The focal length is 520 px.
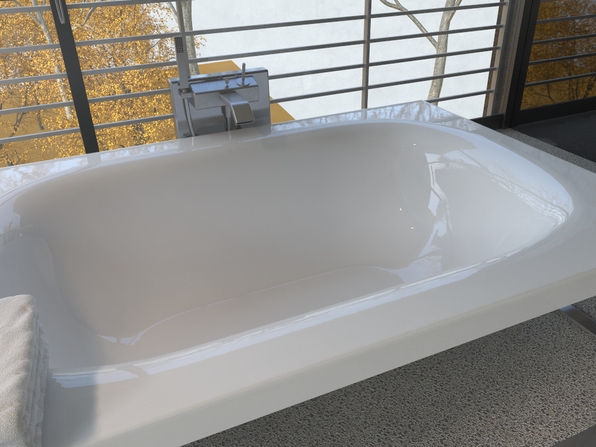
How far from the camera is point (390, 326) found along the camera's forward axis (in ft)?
3.39

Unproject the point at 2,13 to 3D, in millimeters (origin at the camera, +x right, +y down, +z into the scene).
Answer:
(-2827, -1961, 4930)

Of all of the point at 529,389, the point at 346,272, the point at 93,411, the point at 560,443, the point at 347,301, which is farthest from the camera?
the point at 346,272

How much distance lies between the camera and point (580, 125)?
2995 millimetres

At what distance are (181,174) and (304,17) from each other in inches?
105

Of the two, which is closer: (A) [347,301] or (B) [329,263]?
(A) [347,301]

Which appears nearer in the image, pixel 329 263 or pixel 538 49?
pixel 329 263

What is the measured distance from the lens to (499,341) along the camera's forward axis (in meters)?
1.70

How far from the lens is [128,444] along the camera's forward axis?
33.4 inches

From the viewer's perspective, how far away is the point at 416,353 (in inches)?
41.4

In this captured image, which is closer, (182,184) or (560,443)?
(560,443)

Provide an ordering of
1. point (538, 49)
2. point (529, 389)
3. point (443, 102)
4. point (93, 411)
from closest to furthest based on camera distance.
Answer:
point (93, 411) → point (529, 389) → point (538, 49) → point (443, 102)

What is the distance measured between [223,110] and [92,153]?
1.75 ft

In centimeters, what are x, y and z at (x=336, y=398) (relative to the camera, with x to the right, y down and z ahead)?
(11, 53, 151)

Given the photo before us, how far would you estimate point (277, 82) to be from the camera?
4.15 meters

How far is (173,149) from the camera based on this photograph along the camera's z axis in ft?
6.32

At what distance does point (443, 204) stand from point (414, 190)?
5.3 inches

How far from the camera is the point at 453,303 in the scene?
42.9 inches

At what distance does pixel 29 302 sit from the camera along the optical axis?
927 mm

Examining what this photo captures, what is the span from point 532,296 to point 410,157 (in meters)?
1.05

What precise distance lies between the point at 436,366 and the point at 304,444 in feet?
1.64

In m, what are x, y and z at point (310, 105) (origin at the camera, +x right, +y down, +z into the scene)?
(0.10, -0.94, 4.33)

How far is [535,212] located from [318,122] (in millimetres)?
940
